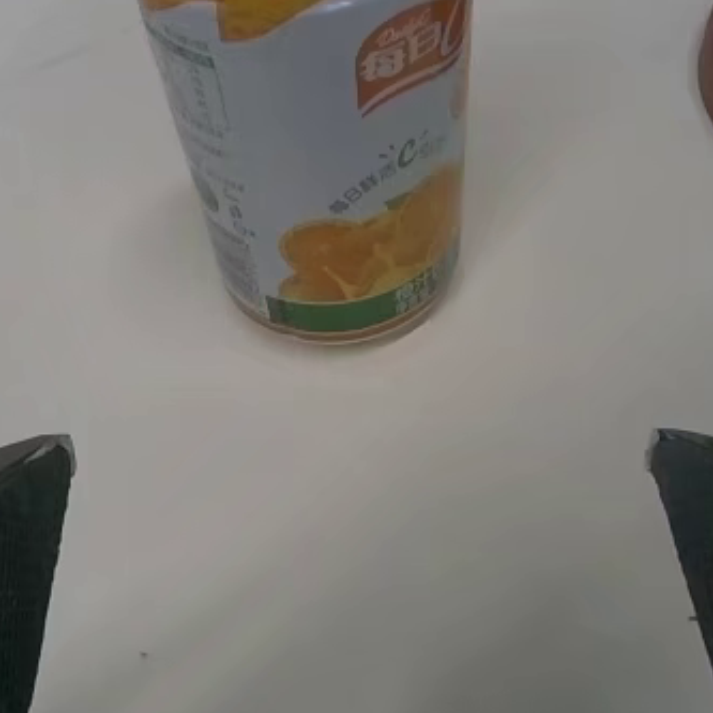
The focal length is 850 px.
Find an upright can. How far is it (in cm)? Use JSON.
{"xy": [307, 95], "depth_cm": 14.5}
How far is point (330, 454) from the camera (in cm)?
20.2
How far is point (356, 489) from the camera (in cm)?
19.6
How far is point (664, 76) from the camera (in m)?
0.25
